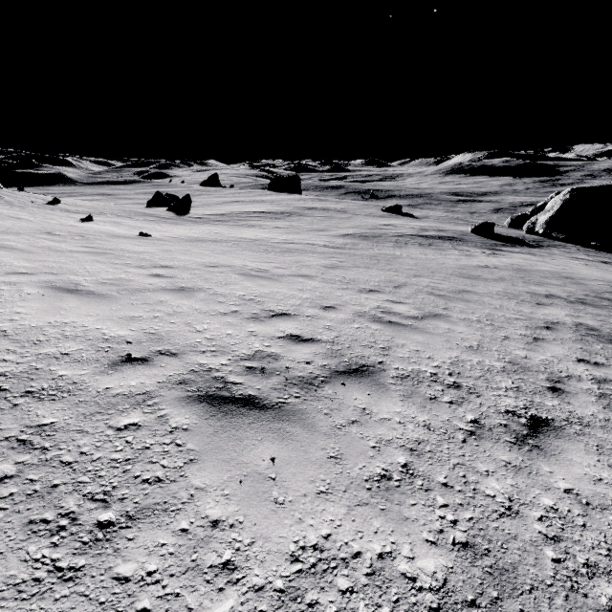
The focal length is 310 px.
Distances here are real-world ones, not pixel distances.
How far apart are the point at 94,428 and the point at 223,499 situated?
1247 millimetres

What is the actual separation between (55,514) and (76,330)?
8.98 feet

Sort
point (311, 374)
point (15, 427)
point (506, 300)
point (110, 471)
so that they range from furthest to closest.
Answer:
point (506, 300) → point (311, 374) → point (15, 427) → point (110, 471)

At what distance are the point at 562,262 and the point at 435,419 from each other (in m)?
22.9

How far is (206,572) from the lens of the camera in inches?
67.0

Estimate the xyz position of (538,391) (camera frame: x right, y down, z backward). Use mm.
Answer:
(3445, 1266, -4527)

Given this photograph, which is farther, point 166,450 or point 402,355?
point 402,355

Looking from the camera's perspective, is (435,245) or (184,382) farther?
(435,245)

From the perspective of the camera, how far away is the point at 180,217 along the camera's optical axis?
30.1 m

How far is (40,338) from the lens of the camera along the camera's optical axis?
11.7 ft

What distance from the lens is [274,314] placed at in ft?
19.3

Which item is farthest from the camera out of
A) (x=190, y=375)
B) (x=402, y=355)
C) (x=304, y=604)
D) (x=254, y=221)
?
(x=254, y=221)

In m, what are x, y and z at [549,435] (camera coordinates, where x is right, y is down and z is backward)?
(2.81, 1.50, -3.53)

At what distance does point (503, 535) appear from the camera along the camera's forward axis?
2.27 metres

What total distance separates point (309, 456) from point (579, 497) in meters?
2.46

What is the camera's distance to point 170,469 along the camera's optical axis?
2258mm

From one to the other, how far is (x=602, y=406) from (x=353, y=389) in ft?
12.3

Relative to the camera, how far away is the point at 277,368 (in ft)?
13.0

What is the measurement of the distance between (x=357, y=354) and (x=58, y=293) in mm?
4982

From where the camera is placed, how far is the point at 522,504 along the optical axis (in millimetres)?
2562

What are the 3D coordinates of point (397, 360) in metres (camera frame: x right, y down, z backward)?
(1.43, 0.85, -4.79)

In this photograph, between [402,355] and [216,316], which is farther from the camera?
[216,316]

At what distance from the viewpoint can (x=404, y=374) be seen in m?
4.37
